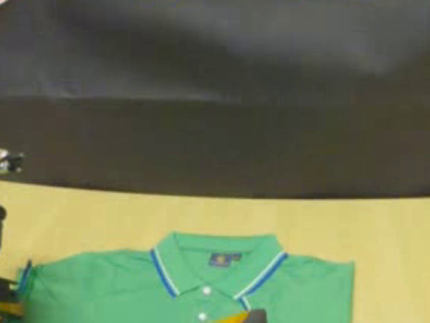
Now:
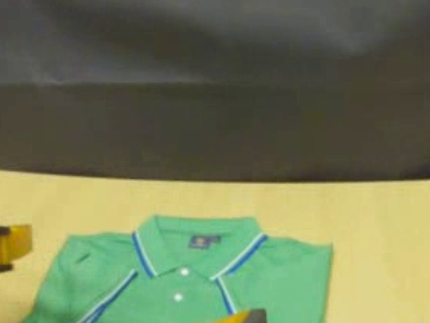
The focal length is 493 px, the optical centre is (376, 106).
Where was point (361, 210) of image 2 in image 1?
[380, 227]
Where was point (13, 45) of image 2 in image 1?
[24, 56]
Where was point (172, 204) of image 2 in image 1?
[190, 221]
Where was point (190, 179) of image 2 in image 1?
[206, 194]
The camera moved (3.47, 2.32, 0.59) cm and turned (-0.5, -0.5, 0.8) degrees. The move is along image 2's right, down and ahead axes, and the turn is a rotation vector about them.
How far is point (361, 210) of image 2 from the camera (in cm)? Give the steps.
Match in image 1: (380, 227)
Lens distortion: too large to triangulate
Depth by eye ≈ 68.5 cm
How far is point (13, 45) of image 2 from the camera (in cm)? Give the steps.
Match in image 1: (24, 56)
Lens distortion: too large to triangulate
Depth by eye ≈ 60.1 cm
